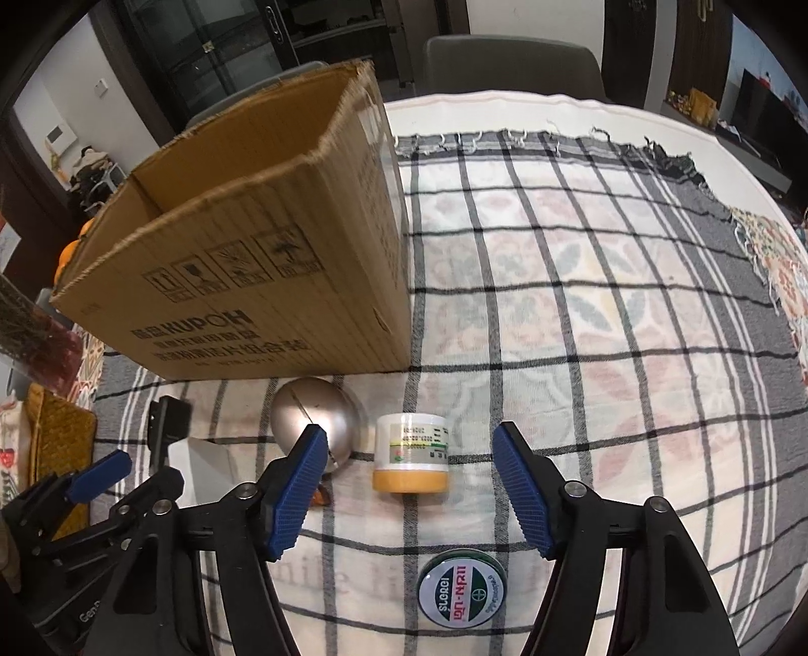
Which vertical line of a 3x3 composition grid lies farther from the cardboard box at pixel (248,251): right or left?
right

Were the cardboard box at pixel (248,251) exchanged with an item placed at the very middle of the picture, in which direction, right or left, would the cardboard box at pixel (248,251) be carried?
right

